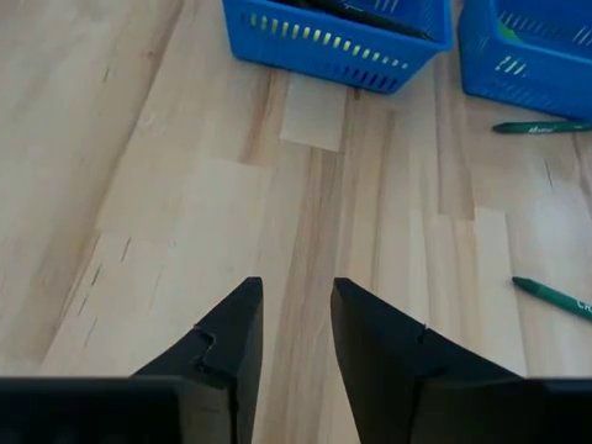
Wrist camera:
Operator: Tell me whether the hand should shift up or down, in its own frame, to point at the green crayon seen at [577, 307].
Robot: Move down.
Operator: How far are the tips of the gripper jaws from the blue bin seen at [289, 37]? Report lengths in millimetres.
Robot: Approximately 211 millimetres.
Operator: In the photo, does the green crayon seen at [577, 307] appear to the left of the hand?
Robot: No.
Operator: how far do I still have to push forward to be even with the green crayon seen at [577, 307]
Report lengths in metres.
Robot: The green crayon seen at [577, 307]: 0.113 metres.
